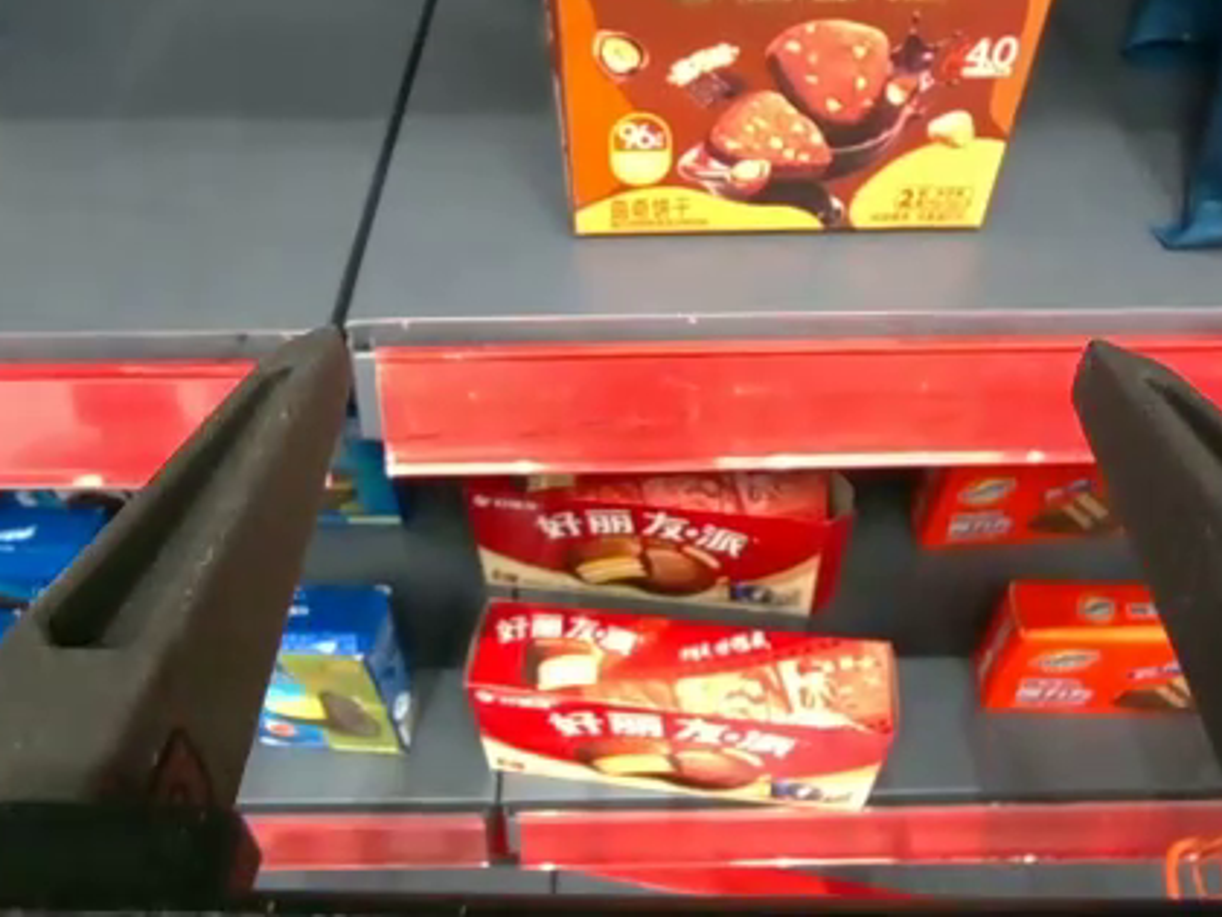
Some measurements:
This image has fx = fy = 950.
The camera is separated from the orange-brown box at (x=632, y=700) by 51.8 cm.
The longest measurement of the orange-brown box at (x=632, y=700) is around 23.4 cm.
